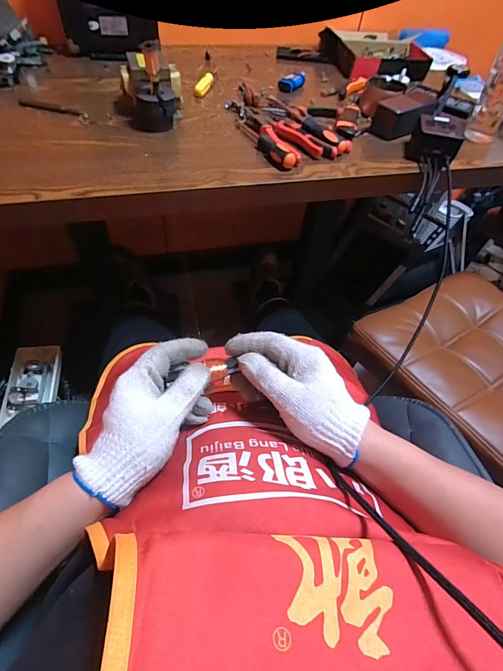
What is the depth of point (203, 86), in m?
0.718
